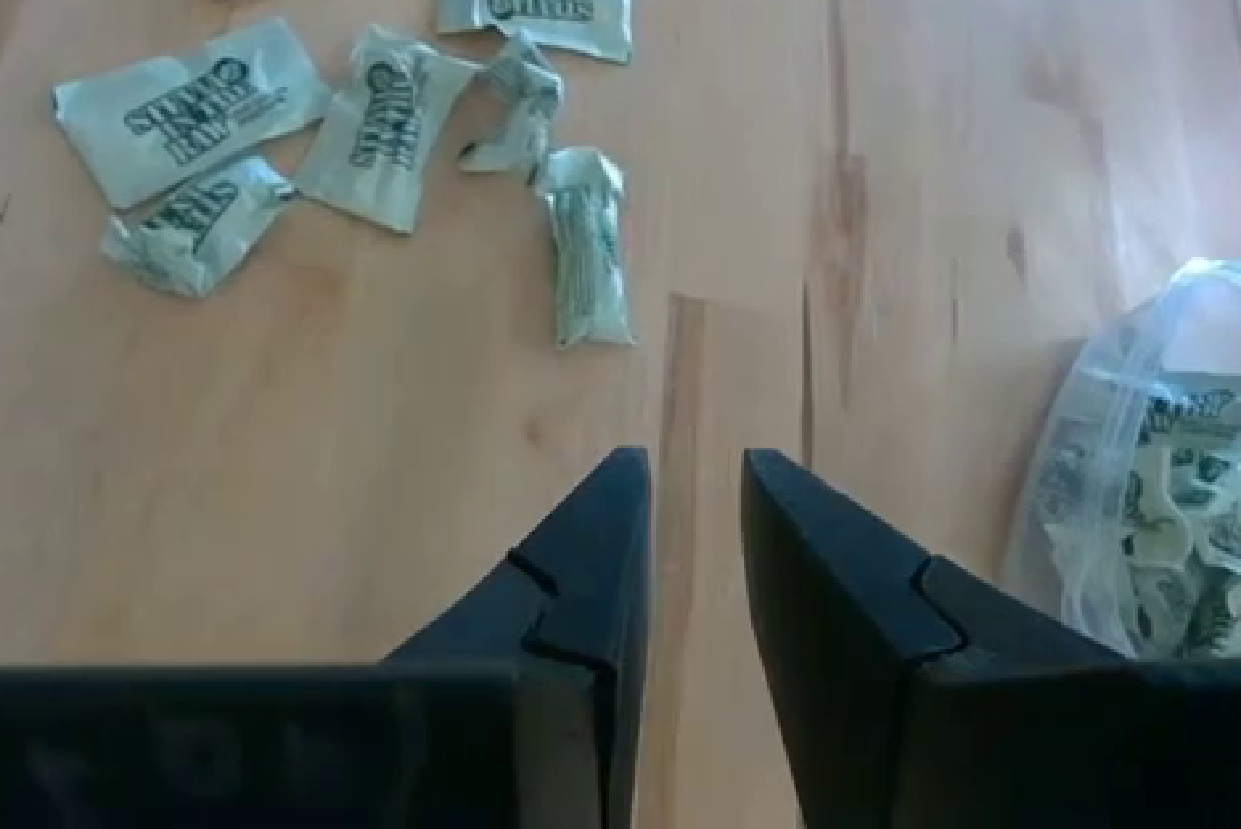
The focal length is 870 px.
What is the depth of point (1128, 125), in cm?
34.0
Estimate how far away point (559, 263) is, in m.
0.23
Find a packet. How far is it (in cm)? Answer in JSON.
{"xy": [157, 117], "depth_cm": 21.3}
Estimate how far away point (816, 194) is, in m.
0.28
